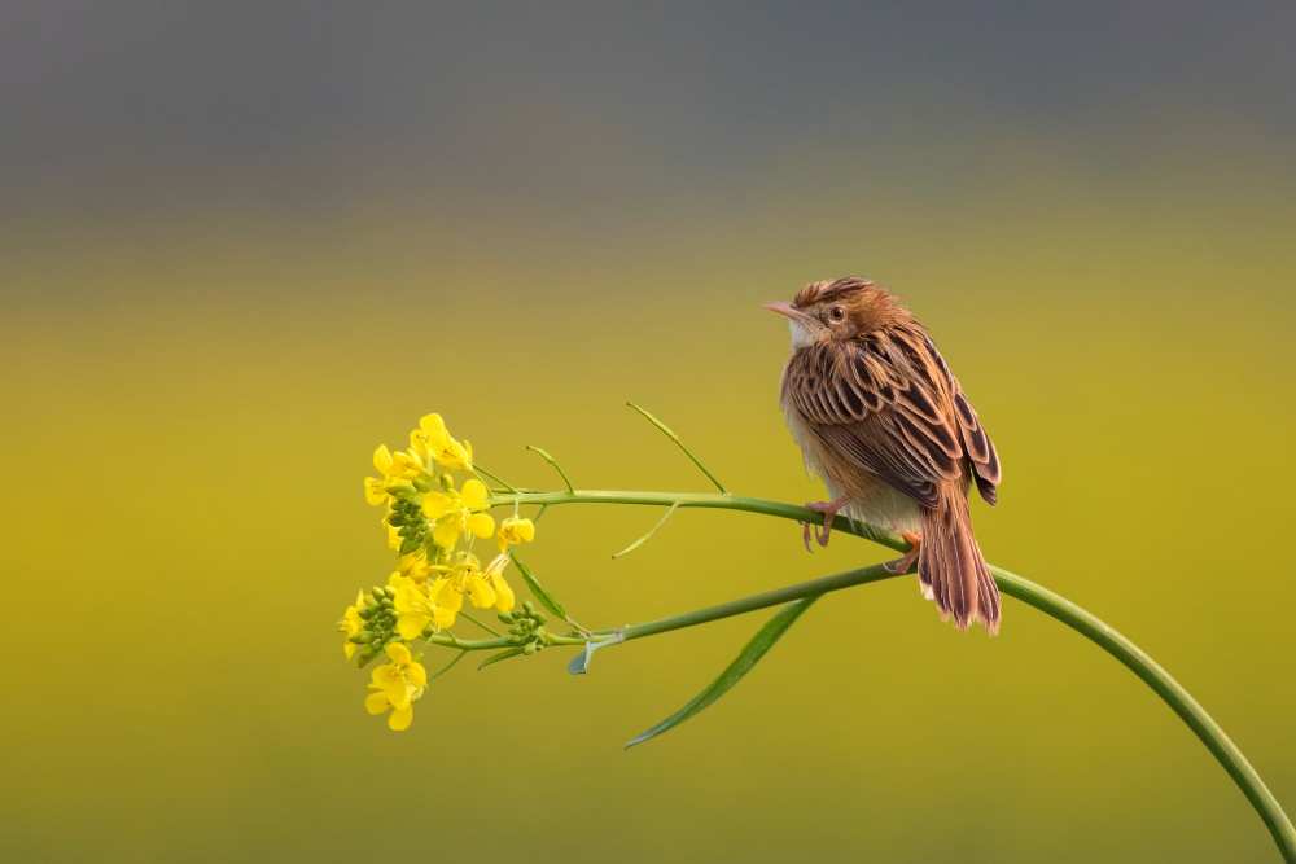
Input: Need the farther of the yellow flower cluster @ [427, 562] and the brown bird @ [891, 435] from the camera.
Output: the brown bird
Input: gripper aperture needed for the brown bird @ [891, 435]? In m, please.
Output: 0.044 m
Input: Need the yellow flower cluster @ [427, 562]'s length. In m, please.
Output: 0.064 m
